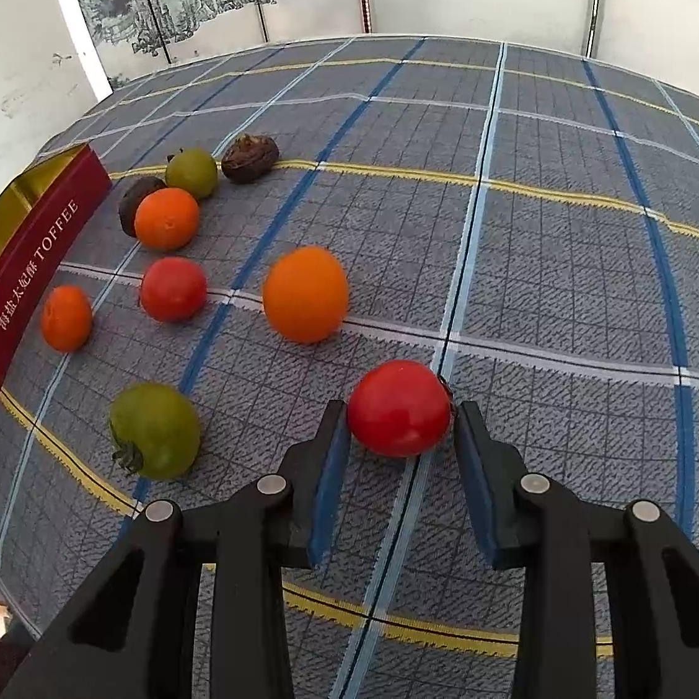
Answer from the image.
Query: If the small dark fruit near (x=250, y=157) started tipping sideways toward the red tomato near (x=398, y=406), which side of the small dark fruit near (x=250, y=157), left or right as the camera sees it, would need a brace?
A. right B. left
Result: A. right
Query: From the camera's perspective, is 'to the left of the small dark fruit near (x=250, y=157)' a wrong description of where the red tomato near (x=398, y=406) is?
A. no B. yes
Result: B. yes
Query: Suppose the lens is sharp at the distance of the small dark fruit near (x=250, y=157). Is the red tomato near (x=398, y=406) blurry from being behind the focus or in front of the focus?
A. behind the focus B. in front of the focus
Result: B. in front of the focus
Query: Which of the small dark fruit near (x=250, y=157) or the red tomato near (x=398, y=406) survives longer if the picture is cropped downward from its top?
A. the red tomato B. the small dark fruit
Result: A. the red tomato
